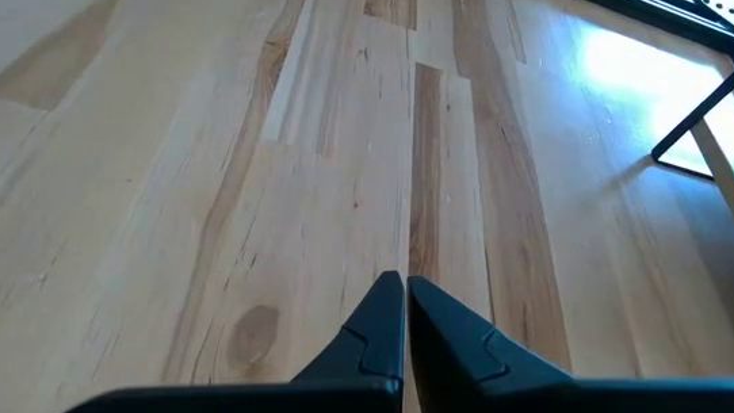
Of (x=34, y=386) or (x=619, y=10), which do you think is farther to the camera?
(x=619, y=10)

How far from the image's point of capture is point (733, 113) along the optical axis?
0.439m

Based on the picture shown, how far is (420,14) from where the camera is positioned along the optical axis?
0.364 metres

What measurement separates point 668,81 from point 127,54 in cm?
47.7

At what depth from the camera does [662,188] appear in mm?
325

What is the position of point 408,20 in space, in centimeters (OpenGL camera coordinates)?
(3.3, 14.8, -35.3)

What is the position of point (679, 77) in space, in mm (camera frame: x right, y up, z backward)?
(324, 133, -449)

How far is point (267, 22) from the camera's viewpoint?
298mm

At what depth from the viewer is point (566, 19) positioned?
1.464 feet

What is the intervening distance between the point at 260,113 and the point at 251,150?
30 mm

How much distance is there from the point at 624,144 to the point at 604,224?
0.331 ft

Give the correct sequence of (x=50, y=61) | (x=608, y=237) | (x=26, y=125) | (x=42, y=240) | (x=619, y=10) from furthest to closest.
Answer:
1. (x=619, y=10)
2. (x=608, y=237)
3. (x=50, y=61)
4. (x=26, y=125)
5. (x=42, y=240)

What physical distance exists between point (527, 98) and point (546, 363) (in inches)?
12.33

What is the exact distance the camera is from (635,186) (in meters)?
0.317

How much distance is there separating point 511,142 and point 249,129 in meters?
0.174

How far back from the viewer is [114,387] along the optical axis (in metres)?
0.153

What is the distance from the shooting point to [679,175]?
343 millimetres

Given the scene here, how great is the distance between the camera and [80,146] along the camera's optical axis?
0.204m

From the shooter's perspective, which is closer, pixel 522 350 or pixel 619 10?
pixel 522 350

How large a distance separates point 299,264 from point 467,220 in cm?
10.2

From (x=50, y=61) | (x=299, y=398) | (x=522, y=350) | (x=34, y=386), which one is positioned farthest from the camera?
(x=50, y=61)

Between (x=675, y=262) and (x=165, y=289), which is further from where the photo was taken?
(x=675, y=262)

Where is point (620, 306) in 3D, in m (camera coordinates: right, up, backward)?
(0.145, -0.057, -0.246)
